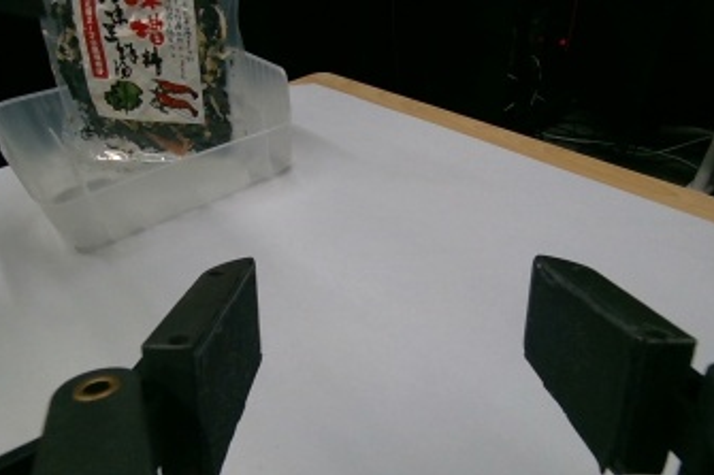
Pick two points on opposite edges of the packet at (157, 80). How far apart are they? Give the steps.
Real span ~ 14.2 cm
Endpoints: (56, 80), (226, 80)
Apparent span = 226 - 56 = 170 px
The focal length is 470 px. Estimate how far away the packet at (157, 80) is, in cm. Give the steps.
Depth = focal length * real span / apparent span = 470 * 14.2 / 170 = 39.3 cm
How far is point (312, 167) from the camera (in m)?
0.463
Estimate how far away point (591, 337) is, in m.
0.074
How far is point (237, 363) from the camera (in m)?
0.081
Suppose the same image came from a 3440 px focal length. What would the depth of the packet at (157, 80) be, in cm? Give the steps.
Depth = focal length * real span / apparent span = 3440 * 14.2 / 170 = 287.3 cm
